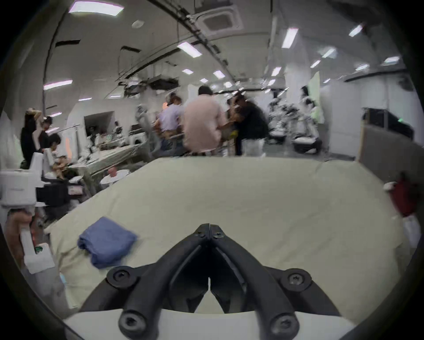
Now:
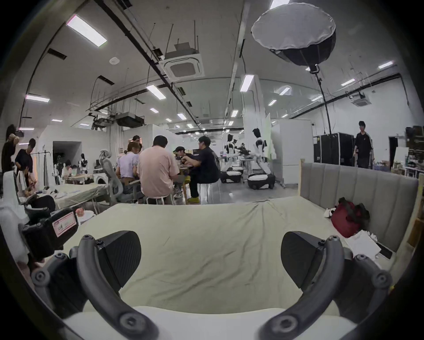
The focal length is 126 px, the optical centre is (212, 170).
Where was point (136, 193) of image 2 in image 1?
[176, 150]
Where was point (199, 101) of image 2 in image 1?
[236, 59]
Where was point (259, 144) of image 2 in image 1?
[308, 103]
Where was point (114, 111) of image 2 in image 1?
[145, 77]
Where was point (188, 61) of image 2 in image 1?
[223, 13]
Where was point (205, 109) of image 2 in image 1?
[242, 67]
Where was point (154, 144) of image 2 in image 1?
[200, 93]
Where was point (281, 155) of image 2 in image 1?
[330, 119]
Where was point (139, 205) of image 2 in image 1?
[184, 157]
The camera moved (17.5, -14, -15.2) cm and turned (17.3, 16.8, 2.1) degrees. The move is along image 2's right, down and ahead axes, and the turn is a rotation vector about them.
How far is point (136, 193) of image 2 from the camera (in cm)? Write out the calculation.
In image 1: (176, 150)
Lens distortion: too large to triangulate
Depth by eye ≈ 164.8 cm
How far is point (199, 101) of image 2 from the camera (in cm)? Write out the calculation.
In image 1: (236, 59)
Lens distortion: too large to triangulate
Depth by eye ≈ 766.3 cm
